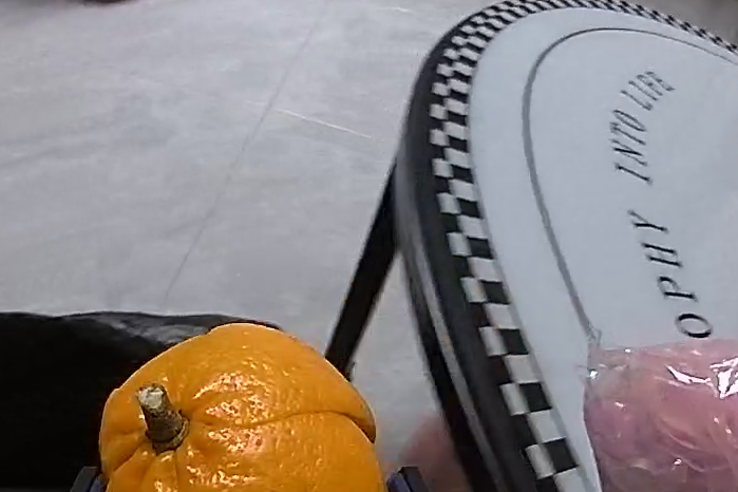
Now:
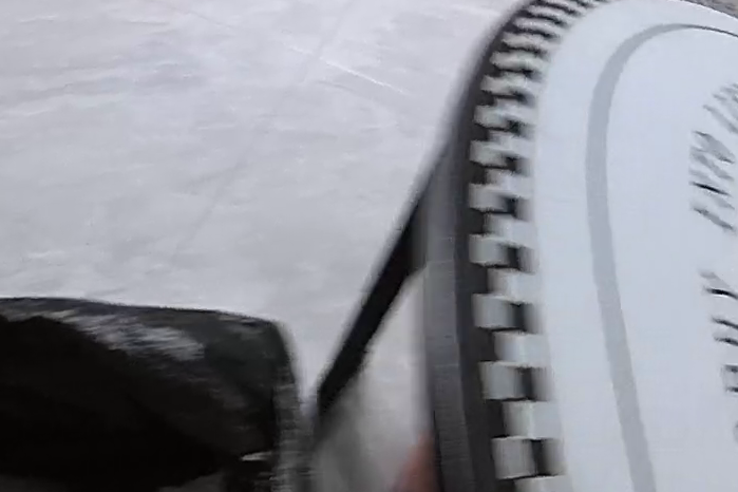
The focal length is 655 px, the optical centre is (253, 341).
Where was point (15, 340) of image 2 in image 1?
[42, 358]
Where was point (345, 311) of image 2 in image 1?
[329, 329]
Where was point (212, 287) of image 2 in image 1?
hidden
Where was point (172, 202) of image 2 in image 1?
[154, 249]
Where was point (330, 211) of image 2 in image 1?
[301, 245]
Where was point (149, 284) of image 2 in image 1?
hidden
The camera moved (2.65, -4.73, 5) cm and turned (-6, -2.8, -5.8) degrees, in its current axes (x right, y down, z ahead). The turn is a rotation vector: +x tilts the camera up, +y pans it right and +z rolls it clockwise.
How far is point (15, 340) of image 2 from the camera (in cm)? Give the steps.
Same point in image 1: (42, 358)
Lens distortion: too large to triangulate
Depth by eye ≈ 38.9 cm
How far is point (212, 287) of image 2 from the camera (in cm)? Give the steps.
Same point in image 1: hidden, so can't triangulate
Depth by eye ≈ 69.3 cm
